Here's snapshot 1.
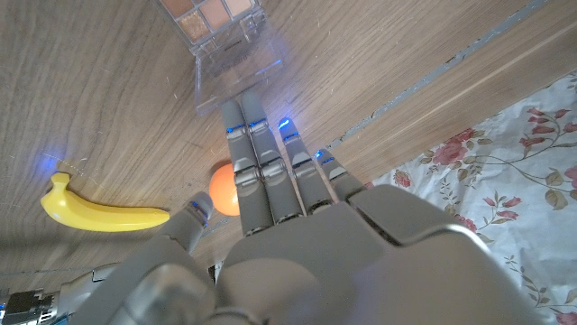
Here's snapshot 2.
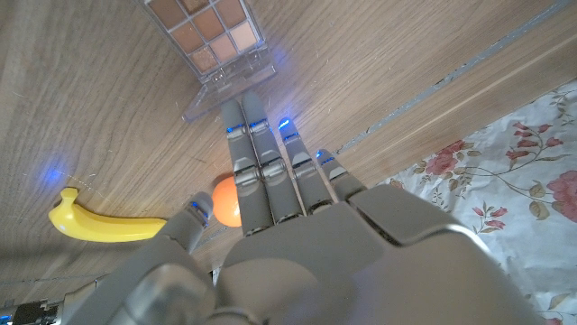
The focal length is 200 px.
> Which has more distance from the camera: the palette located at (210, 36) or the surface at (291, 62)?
the surface at (291, 62)
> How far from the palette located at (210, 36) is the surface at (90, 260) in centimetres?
55.4 centimetres
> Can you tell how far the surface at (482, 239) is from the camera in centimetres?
39.5 centimetres
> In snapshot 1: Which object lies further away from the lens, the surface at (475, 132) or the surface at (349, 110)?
the surface at (475, 132)
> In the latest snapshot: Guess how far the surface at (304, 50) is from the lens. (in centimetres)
19.6 centimetres
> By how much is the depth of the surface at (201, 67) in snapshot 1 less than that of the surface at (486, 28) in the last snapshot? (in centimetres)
4.5 centimetres
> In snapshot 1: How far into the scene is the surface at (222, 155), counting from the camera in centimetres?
30.3 centimetres
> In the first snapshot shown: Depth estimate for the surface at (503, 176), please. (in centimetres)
38.5 centimetres
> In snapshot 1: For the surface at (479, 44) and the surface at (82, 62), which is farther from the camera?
the surface at (479, 44)
